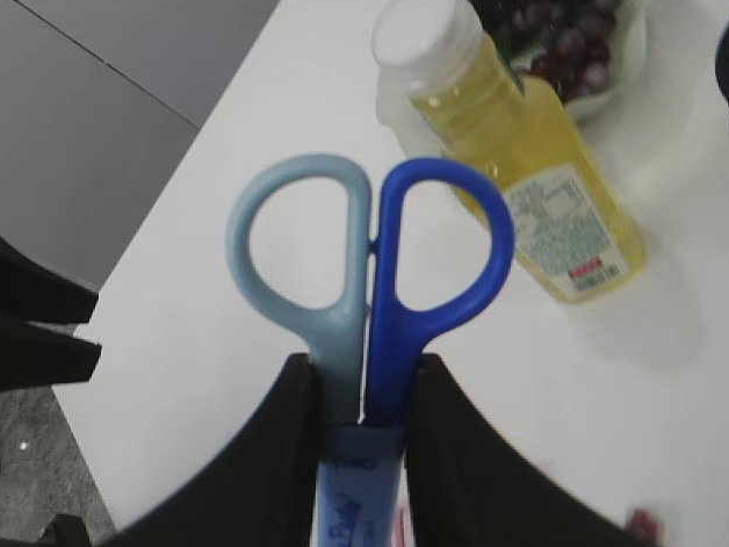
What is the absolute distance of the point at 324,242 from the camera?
0.515 m

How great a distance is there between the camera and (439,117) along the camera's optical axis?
23.5 cm

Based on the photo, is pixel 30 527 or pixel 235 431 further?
pixel 30 527

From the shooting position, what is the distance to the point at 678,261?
31.9cm

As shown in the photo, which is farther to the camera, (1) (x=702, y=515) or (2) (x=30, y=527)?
(2) (x=30, y=527)

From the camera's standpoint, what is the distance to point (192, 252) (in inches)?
25.73

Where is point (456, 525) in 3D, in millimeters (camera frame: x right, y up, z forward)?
(10, -28, 66)

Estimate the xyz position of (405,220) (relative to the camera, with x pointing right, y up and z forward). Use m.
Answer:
(0.033, 0.043, 0.459)

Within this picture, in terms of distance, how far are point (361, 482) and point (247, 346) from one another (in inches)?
16.52

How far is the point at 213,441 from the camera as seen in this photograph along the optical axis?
0.500m

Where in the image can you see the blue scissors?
(369, 250)

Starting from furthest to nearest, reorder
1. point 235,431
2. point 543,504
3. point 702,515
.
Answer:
point 235,431 > point 702,515 > point 543,504

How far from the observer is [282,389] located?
0.101m

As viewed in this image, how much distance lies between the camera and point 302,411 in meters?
0.092

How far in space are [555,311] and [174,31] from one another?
1.093 m

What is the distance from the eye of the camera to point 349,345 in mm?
109

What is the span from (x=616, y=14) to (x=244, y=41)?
1018 millimetres

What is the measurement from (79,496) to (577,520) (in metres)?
1.970
